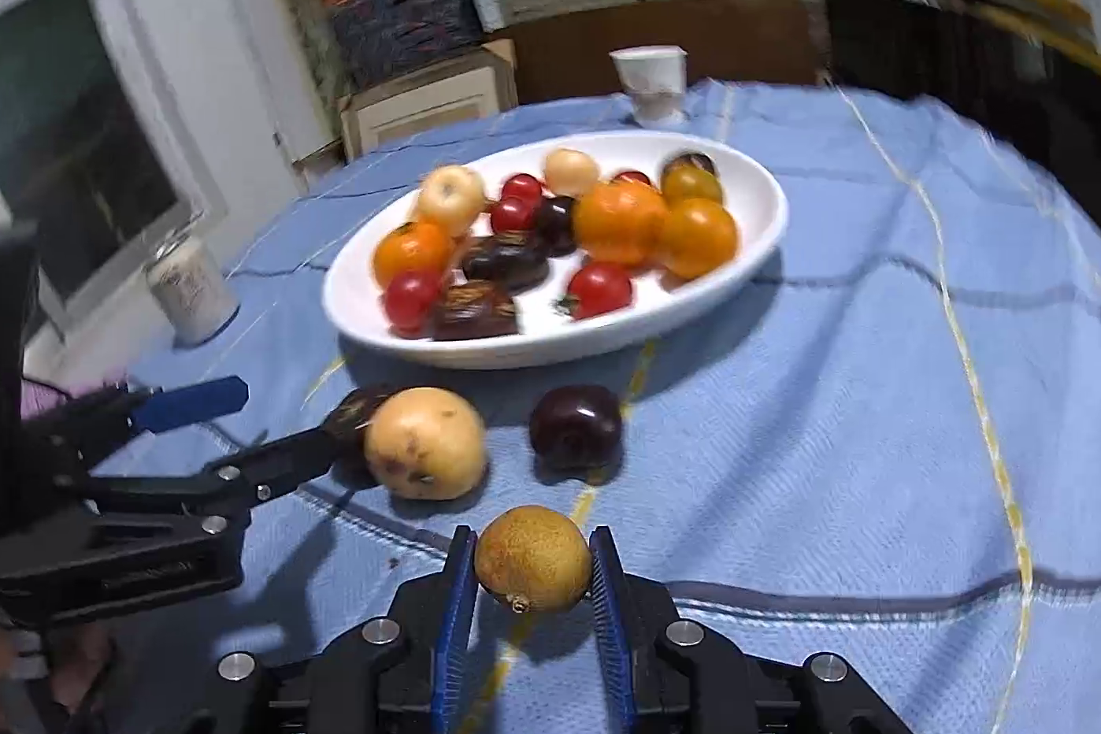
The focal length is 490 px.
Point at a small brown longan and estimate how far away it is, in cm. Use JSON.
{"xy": [532, 568], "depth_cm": 10.3}
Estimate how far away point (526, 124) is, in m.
0.538
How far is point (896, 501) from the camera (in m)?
0.124
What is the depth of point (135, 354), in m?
0.976
